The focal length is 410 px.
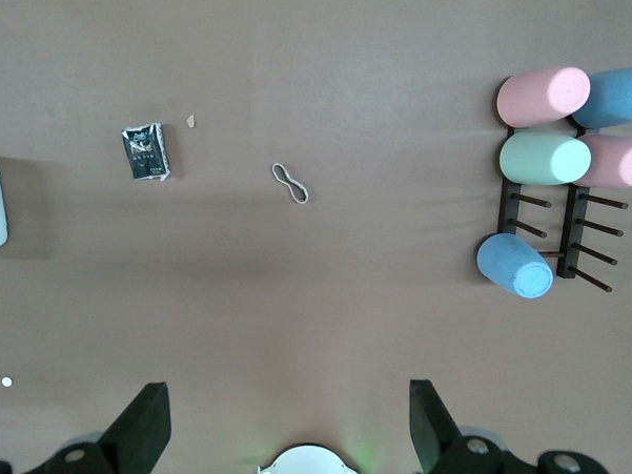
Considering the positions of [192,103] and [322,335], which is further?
[322,335]

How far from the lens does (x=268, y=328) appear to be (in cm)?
69.1

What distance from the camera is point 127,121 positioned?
0.608 meters

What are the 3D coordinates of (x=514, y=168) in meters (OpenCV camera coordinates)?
(0.284, -0.098, 0.578)

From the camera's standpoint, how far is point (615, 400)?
28.48 inches

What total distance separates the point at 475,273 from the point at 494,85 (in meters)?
0.291

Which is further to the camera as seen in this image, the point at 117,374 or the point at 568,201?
the point at 117,374

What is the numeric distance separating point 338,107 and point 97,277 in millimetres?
475

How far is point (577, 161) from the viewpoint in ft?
1.631

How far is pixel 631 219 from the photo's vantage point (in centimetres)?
64.0

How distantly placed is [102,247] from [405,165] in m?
0.498

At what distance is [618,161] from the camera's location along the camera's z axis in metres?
0.507

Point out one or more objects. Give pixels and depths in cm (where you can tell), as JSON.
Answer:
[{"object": "pale figure-eight band", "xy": [291, 185]}, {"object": "black snack wrapper", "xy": [147, 152], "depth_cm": 60.0}]

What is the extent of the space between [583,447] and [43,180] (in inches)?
41.18

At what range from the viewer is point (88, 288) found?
0.671 meters

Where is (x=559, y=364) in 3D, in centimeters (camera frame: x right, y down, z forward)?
(42.8, 22.4, 70.6)

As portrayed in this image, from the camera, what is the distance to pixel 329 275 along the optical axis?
0.667 meters

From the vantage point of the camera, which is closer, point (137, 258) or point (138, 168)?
point (138, 168)
